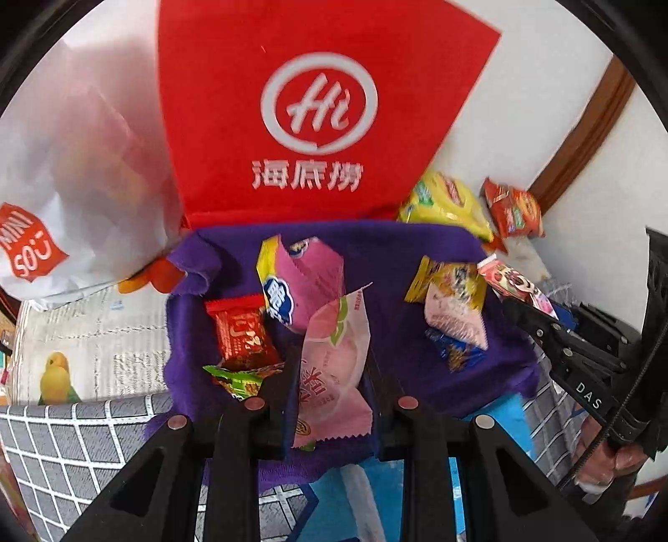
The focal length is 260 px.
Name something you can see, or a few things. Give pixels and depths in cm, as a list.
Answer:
- yellow packet [452,284]: 23.5 cm
- pale pink peach-print snack packet [334,362]: 10.6 cm
- red candy [240,332]: 18.0 cm
- pink wafer packet [304,284]: 16.3 cm
- purple fabric bin [376,241]: 27.4 cm

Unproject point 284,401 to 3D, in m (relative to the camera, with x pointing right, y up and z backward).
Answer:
(-0.015, -0.036, -0.077)

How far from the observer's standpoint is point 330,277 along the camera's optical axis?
174 mm

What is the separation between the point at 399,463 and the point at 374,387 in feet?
0.278

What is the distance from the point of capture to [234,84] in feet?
0.381

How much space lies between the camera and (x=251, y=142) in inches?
6.36

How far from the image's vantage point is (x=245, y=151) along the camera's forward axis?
0.168 metres

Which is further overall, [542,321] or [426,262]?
[426,262]

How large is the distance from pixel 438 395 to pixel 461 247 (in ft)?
0.629

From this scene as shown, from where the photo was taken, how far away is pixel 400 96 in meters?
0.144

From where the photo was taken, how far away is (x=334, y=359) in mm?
106

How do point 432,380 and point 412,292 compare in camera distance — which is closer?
point 432,380

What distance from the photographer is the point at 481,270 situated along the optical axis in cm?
16.9

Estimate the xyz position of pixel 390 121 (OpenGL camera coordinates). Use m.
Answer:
(0.048, 0.132, -0.166)

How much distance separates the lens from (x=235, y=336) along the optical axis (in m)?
0.178

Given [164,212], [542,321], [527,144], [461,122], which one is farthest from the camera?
[527,144]

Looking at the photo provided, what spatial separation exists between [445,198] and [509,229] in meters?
0.179

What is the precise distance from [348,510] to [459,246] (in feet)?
1.029
